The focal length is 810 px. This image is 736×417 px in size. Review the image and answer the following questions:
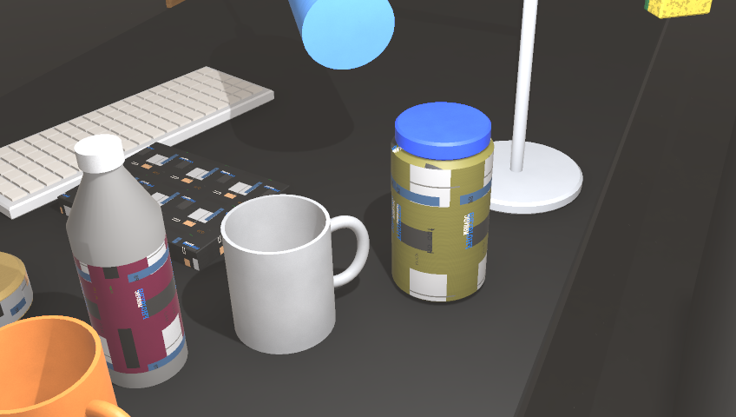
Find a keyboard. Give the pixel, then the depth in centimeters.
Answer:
(128,118), 95.7 centimeters

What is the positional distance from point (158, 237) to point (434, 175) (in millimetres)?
206

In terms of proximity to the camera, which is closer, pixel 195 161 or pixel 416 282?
pixel 416 282

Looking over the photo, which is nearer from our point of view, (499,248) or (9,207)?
(499,248)

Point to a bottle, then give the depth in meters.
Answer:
[125, 268], 0.549 meters

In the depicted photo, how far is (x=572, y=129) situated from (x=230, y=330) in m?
0.489

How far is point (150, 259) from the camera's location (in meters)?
0.559

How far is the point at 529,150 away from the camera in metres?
0.875

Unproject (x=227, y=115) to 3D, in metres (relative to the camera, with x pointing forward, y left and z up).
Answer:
(0.980, 0.169, 0.112)

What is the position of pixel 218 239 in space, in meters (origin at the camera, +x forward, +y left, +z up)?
(0.738, 0.136, -0.028)

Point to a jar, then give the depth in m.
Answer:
(441, 200), 0.622 m

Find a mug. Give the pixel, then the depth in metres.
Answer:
(286, 281), 0.598 metres

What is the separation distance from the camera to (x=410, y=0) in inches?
53.26

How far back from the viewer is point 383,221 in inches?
31.12

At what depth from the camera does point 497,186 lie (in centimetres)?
81.4

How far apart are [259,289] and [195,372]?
0.084 metres

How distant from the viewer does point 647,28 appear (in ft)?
3.997

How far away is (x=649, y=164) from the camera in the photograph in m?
2.090

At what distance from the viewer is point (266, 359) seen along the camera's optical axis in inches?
24.79

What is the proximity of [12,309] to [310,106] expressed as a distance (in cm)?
46.4

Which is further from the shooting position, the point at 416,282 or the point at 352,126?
the point at 352,126
